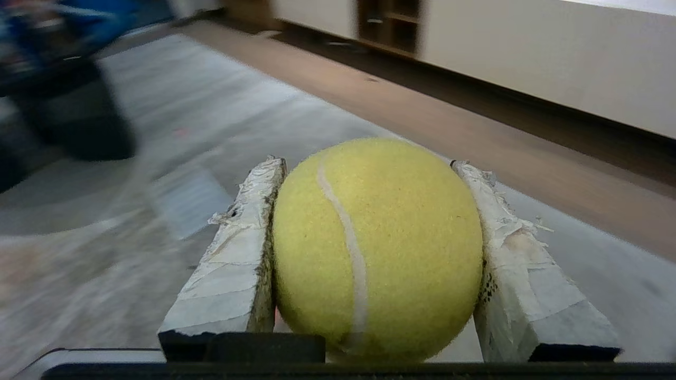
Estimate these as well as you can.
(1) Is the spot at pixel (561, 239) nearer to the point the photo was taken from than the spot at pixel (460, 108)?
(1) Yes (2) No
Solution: (1)
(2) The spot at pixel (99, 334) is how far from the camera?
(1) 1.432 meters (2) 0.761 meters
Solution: (2)
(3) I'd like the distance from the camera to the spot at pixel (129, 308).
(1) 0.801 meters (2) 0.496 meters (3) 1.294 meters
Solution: (1)
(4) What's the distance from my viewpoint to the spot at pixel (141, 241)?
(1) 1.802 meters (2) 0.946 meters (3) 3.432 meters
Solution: (2)
